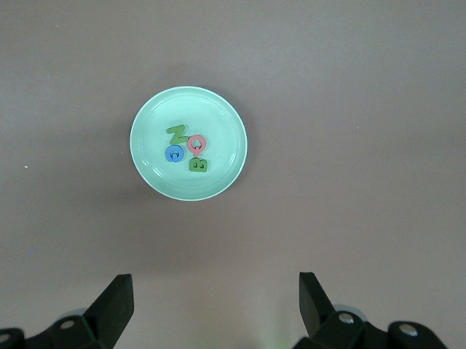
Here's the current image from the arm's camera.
Query: For my lab report, what is the width of the mint green plate?
(A) 20 centimeters (B) 9 centimeters
Result: (A) 20 centimeters
Query: Depth reading at the mint green plate?
(A) 91 centimeters (B) 52 centimeters (C) 159 centimeters
Result: (B) 52 centimeters
